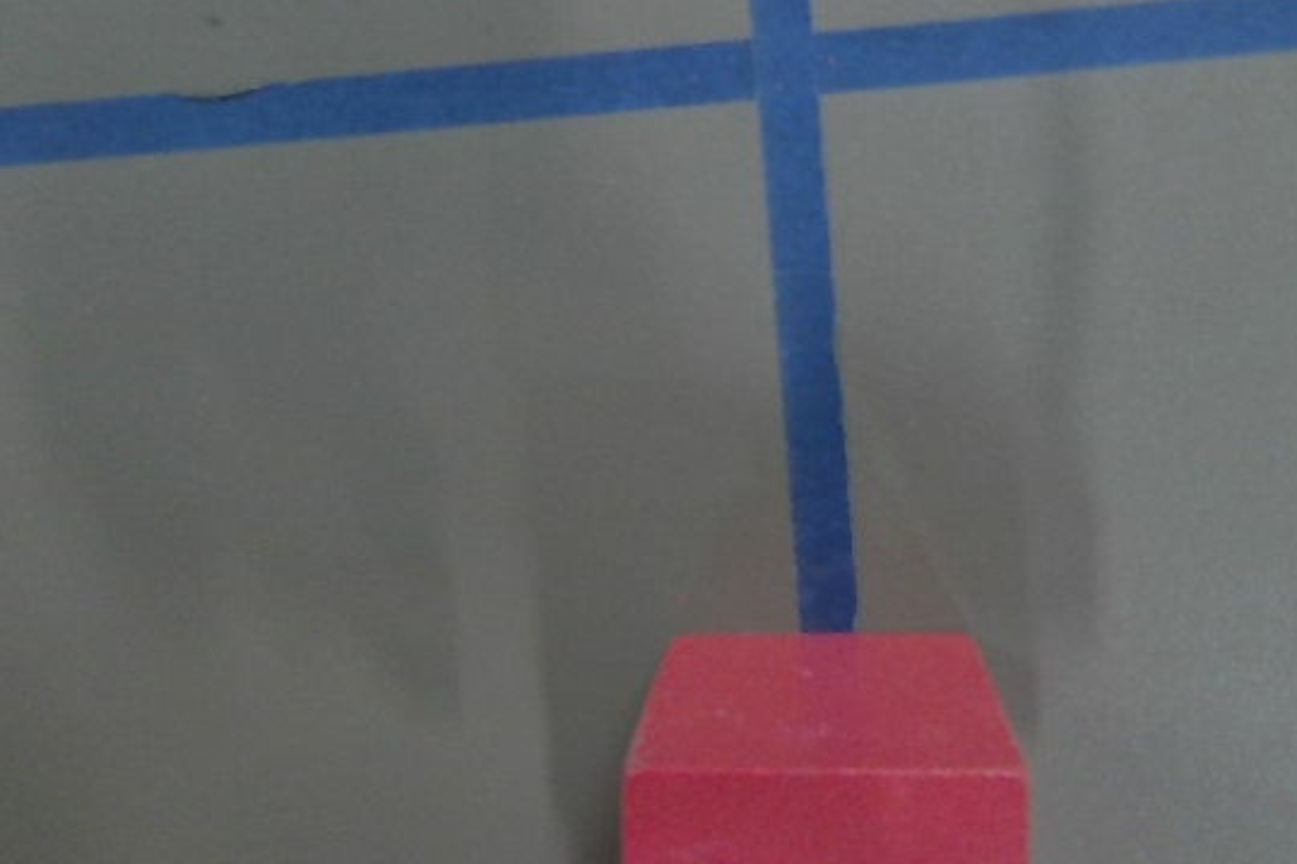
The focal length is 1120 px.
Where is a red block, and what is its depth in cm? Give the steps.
Position in the image: (783, 749)
Edges: (631, 748), (1016, 748)
Span in pixels = 1016 - 631 = 385 px
Physical span ≈ 4.7 cm
Distance = focal length × physical span / span in pixels = 1120 × 4.7 / 385 = 13.7 cm
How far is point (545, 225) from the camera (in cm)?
18.9
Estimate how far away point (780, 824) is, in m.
0.13
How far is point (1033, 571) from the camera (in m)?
0.19
